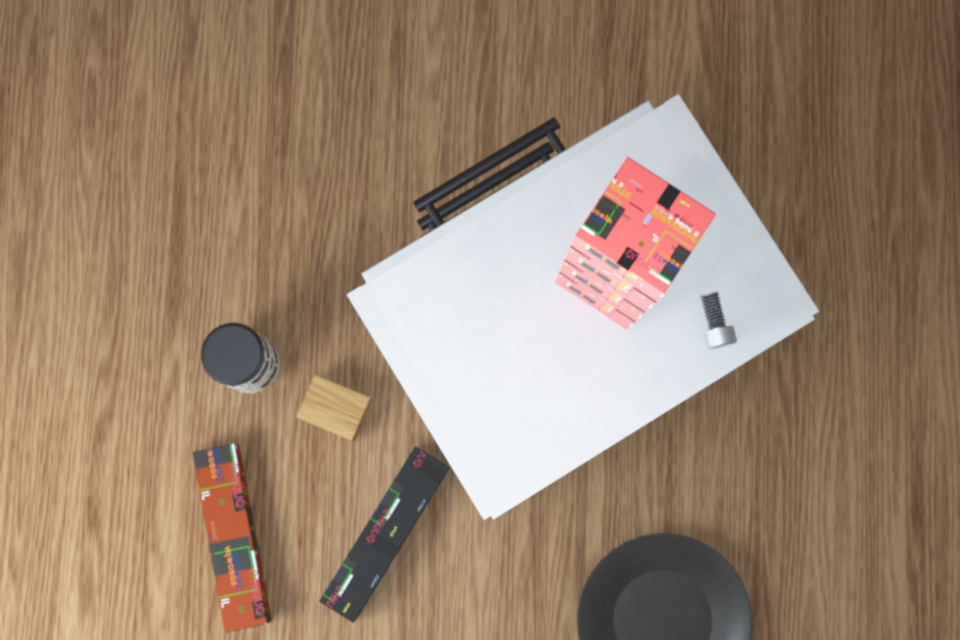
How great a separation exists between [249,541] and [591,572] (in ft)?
1.221

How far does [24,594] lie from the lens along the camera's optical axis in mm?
1524

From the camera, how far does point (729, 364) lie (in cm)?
112.0

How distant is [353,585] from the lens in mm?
1489

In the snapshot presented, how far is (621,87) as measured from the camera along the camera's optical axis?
1596 mm

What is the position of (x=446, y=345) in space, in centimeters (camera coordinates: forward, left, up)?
(112.0, 2.7, -2.1)

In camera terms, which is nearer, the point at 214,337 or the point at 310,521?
the point at 214,337

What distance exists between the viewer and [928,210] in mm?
1582

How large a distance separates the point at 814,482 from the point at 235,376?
0.646 meters

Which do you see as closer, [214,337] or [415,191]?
[214,337]

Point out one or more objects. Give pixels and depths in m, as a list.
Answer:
- box (384, 534): 1.495 m
- bolt (716, 323): 1.105 m

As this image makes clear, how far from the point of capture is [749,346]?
1121 mm

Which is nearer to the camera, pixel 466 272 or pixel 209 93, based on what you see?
pixel 466 272

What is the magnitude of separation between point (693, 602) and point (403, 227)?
1.730 feet

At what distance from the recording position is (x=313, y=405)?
1516 mm

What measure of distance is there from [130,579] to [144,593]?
0.86 inches

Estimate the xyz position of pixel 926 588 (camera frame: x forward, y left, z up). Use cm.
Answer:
(153.2, -49.3, -29.6)

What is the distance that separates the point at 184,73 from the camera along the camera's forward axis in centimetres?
159.4
